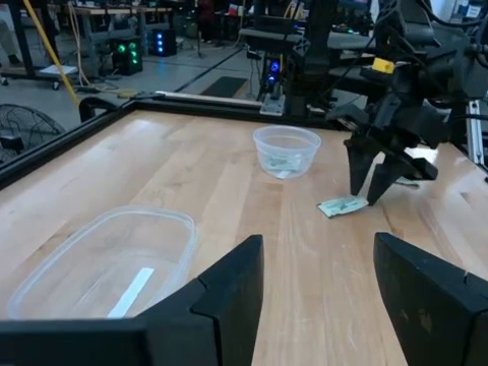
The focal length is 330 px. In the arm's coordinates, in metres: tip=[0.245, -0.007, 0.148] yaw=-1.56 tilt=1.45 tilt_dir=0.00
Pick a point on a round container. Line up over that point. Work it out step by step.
Round container: pixel (280, 162)
Going straight down, the gripper lands: below the image
Offset right in the image ≈ -0.007 m
Offset up in the image ≈ 0.378 m
Image right, in the arm's axes = (cos(yaw), sin(yaw)) = (cos(-1.56), sin(-1.56)) = (0.011, -1.000)
Image up, in the arm's axes = (-sin(yaw), cos(yaw)) = (1.000, 0.011)
Move = offset right × image right + offset up × image up = -0.007 × (0.011, -1.000) + 0.378 × (1.000, 0.011) = (0.378, 0.011) m
New position = tip + move = (0.245, -0.007) + (0.378, 0.011) = (0.623, 0.004) m
Length of the move = √(0.378² + 0.011²) = 0.378 m
Lined up before moving (within 0.02 m)? 0.378 ≥ 0.02, so no
